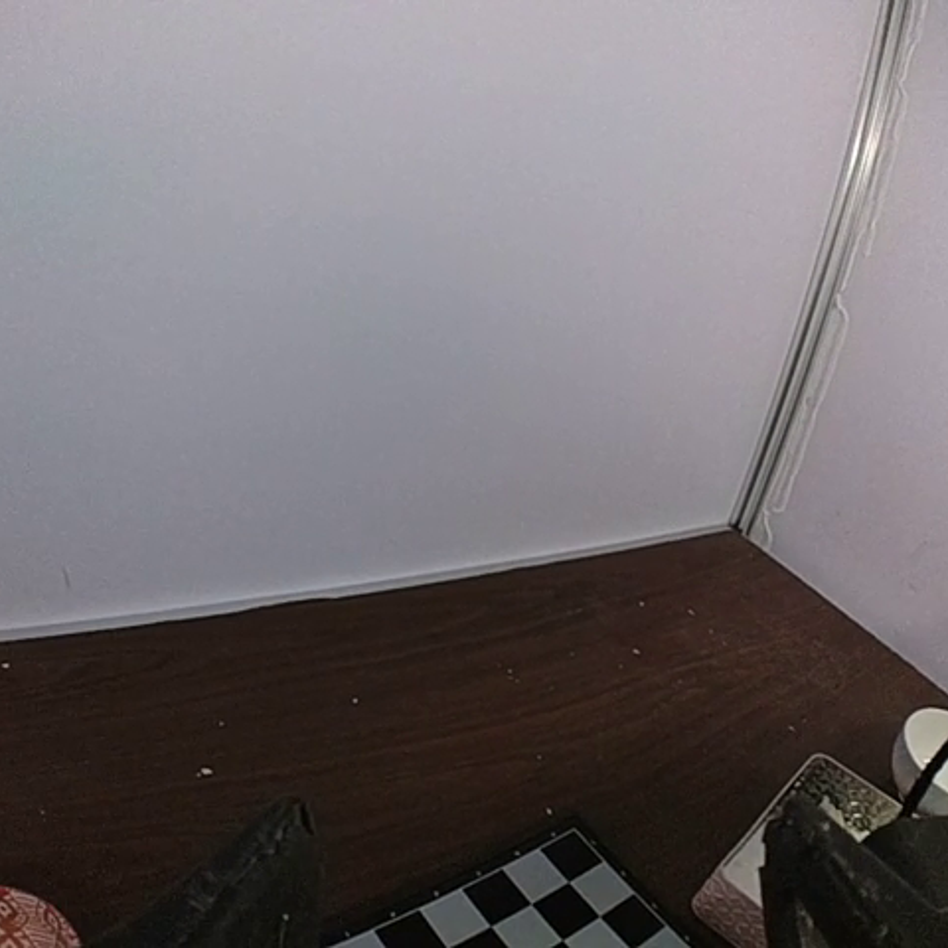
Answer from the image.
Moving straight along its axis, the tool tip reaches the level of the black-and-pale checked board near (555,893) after seven inches.
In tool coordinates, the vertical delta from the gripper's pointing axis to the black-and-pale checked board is twelve inches down.
